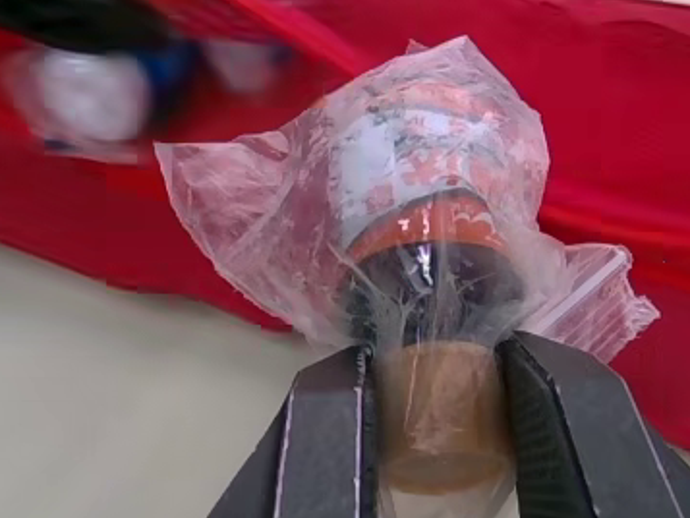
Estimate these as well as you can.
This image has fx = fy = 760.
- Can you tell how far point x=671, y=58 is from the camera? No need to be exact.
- 24 centimetres
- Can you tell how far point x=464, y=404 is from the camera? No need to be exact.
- 9 centimetres
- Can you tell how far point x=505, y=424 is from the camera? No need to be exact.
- 9 centimetres
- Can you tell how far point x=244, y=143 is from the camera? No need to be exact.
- 14 centimetres
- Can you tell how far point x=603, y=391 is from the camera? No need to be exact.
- 8 centimetres
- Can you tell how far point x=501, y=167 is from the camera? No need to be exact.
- 12 centimetres
